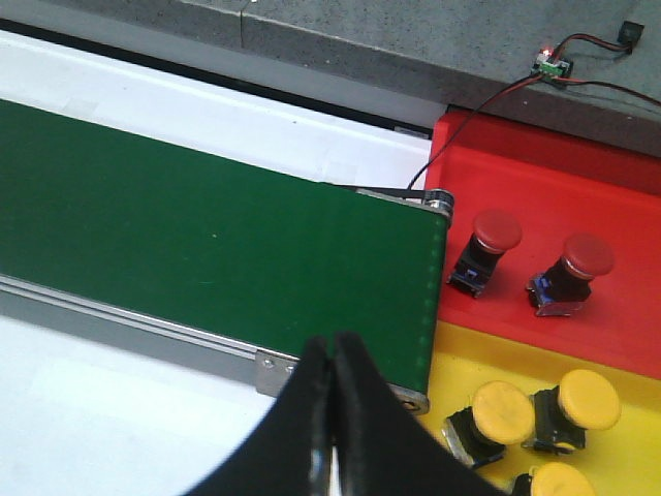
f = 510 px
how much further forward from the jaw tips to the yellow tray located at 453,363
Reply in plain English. 24.4 centimetres in the pointing direction.
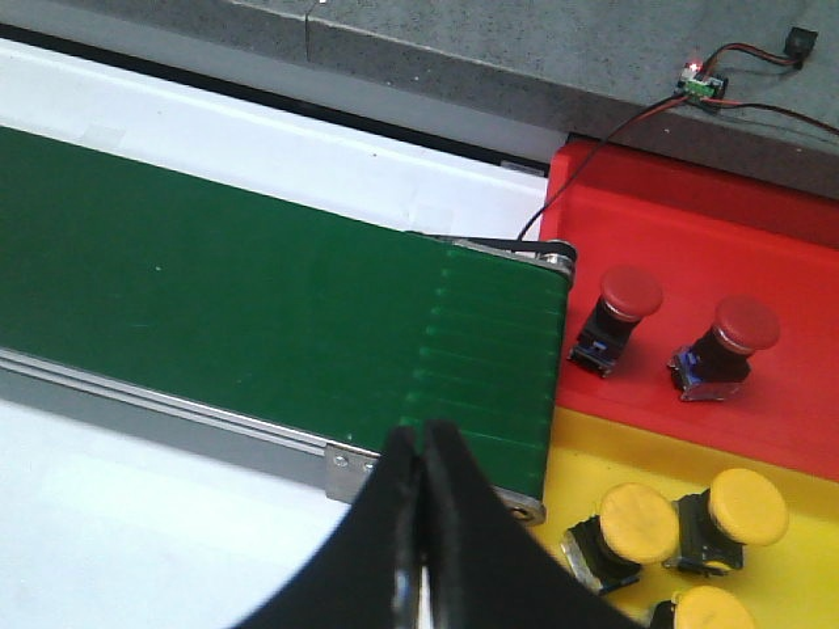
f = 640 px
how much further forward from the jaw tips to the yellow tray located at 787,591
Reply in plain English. 19.2 centimetres in the pointing direction.
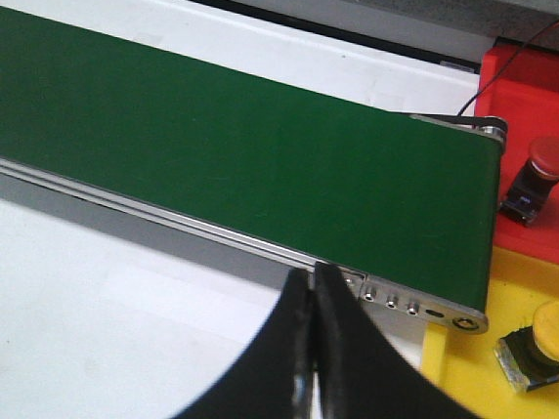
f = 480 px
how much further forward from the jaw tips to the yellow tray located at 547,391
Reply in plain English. 16.6 centimetres in the pointing direction.
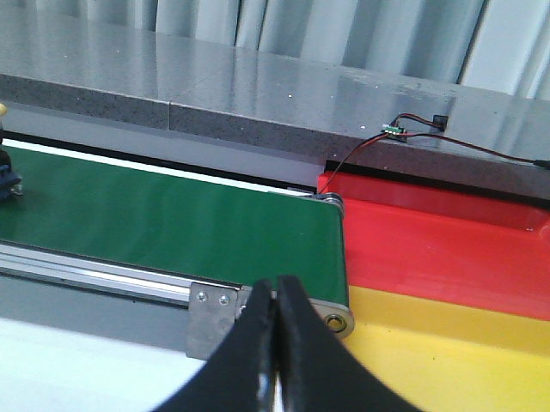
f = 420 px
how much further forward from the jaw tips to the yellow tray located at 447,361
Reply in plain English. 18.2 centimetres in the pointing direction.
